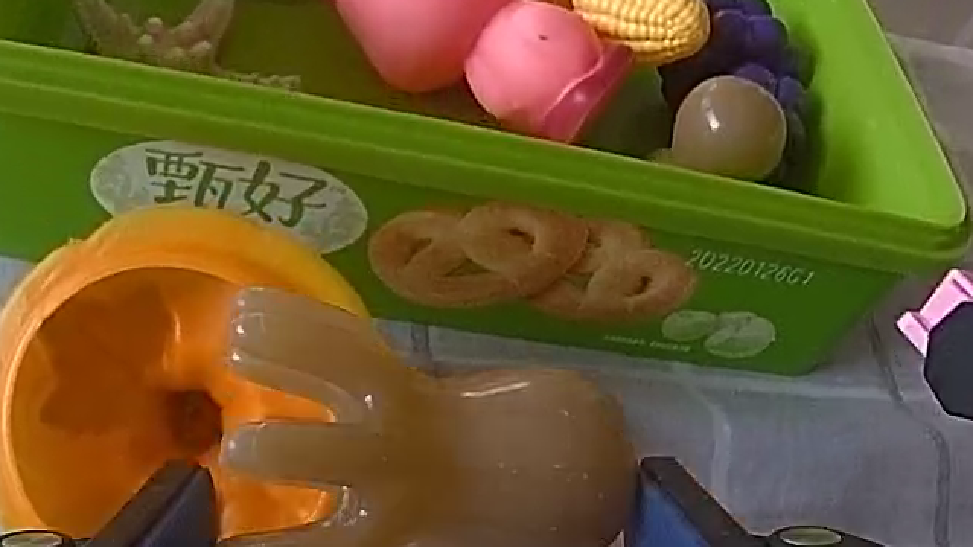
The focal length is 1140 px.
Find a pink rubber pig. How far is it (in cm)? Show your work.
Location: (536, 67)
Endpoints: (485, 30), (598, 110)
Size in pixels = √((598 − 485)² + (110 − 30)²) = 138 px
True size ≈ 3.8 cm
Distance = focal length × true size ÷ size in pixels = 1140 × 3.8 ÷ 138 = 31.4 cm
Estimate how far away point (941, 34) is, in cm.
117.5
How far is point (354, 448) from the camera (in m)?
0.137
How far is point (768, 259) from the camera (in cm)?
26.3
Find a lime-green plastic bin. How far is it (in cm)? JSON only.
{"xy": [714, 273], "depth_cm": 26.7}
